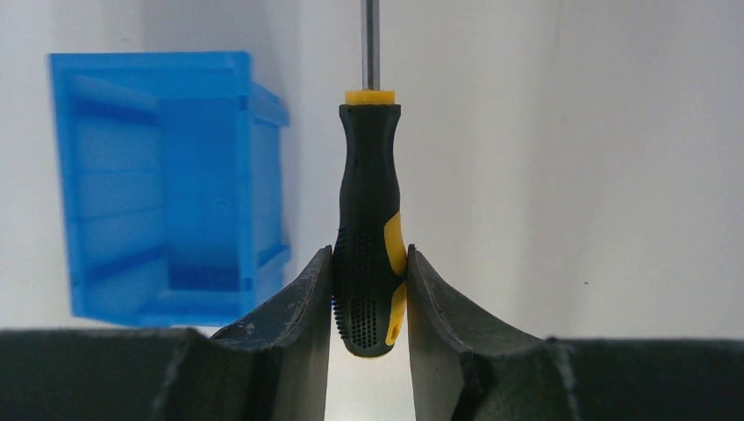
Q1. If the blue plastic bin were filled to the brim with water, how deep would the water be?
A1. 11 centimeters.

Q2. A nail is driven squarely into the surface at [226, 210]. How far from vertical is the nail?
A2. 1 deg.

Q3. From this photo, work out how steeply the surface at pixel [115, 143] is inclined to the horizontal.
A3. 88 deg.

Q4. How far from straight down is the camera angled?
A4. 8 deg.

